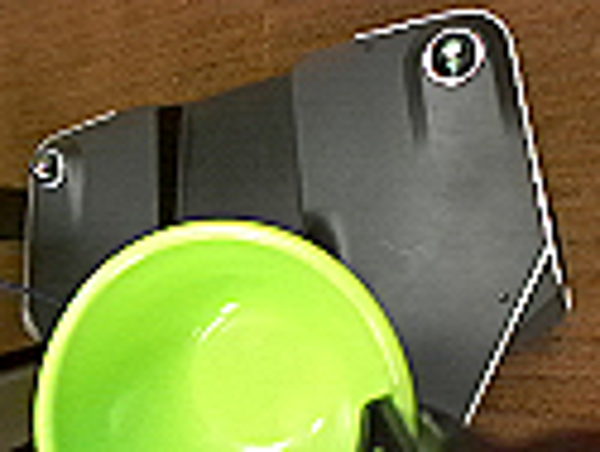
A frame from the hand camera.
**Which one is less deep in the scene, the spot at (93,180) or the spot at (420,88)?**
The spot at (420,88).

**Q: distance between the spot at (93,180) and the spot at (535,411), in centimetres?**
66.5 cm.

**Is the spot at (535,411) nearer the camera than the spot at (300,122) is?**
No.

**Let me know whether the spot at (285,238) is farther from the camera than 20 cm.**
No.

**Tell me how far into the scene the spot at (261,310) sits, measured from the camera. In centimetres, please.**
16.7 cm.

**Checking: how far is the spot at (458,271) from my camera right now, in centimetres?**
38.7 cm.

**The spot at (458,271) to the spot at (420,88), how far, in centimetres?**
18.4 cm.

